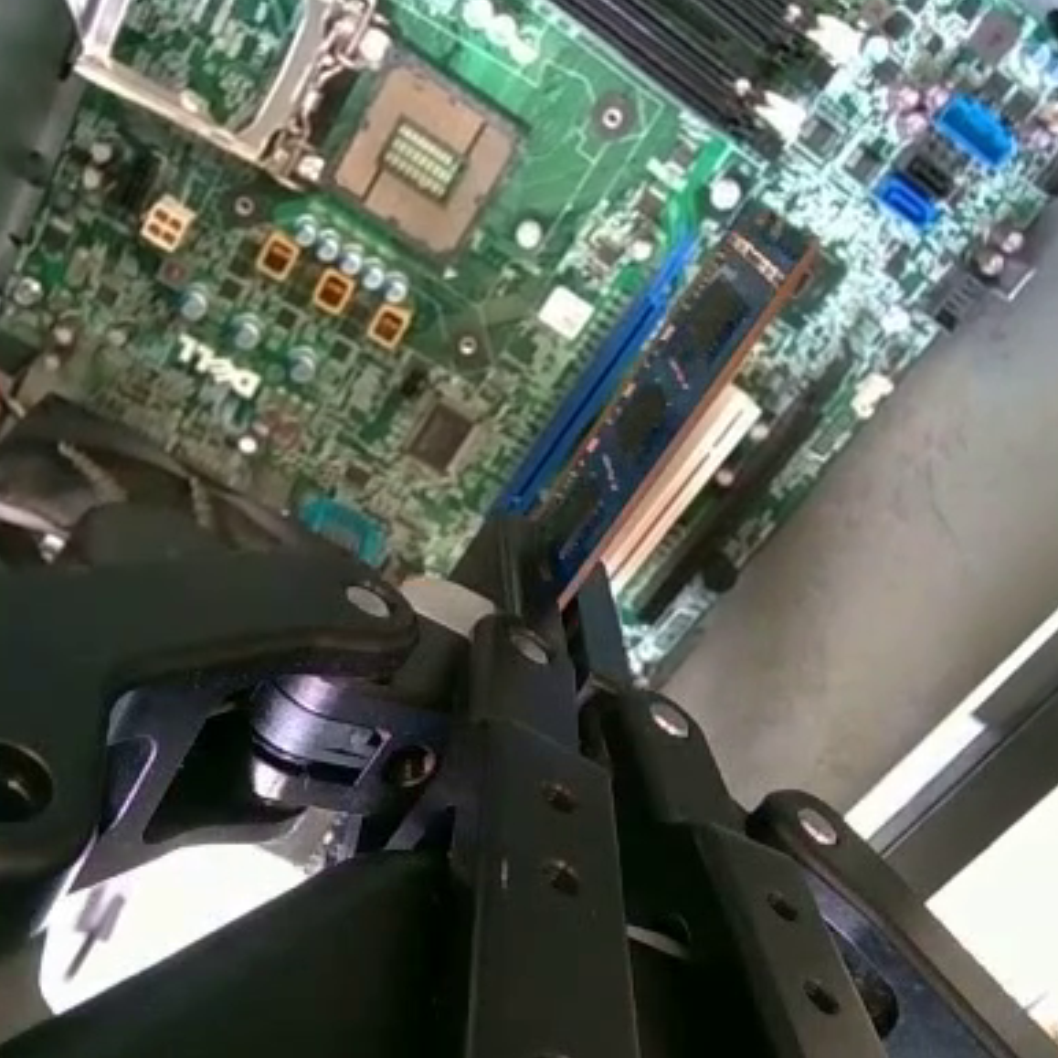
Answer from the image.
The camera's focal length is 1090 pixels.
the processor chip at (426, 157) measured width = 3.9cm
